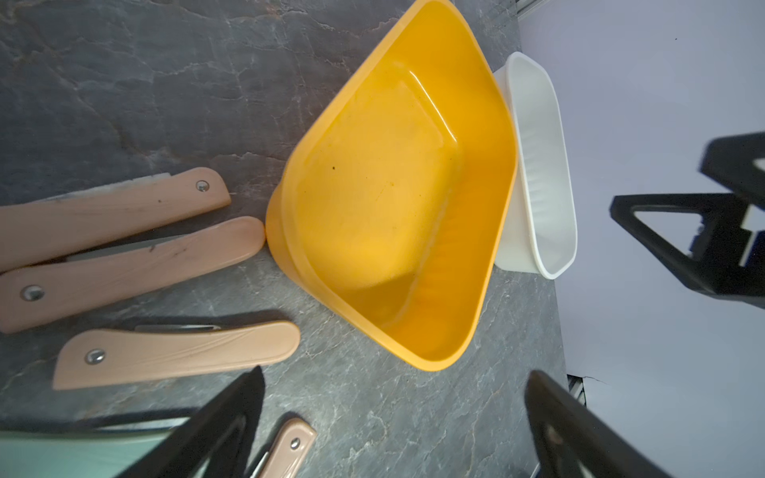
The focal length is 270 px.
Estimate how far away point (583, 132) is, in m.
0.500
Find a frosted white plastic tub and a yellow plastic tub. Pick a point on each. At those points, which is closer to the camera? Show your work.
Frosted white plastic tub: pixel (535, 246), depth ≈ 29.1 cm
Yellow plastic tub: pixel (389, 203), depth ≈ 23.6 cm
Compare the depths: 23.6 < 29.1
Closer: yellow plastic tub
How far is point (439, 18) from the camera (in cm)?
21.4
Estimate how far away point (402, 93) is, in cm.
26.1
